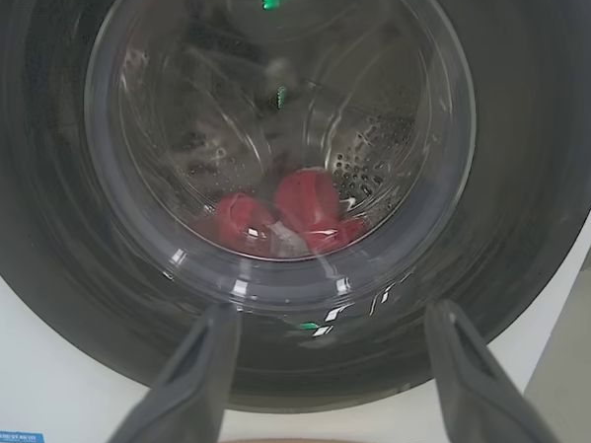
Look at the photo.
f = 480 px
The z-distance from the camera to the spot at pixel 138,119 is 17.5 inches.
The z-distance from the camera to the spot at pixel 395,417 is 20.6 inches.
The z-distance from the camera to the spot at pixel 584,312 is 45.4 inches.
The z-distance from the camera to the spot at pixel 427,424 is 20.8 inches.
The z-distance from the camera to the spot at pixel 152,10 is 15.0 inches.
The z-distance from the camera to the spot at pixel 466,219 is 15.8 inches.
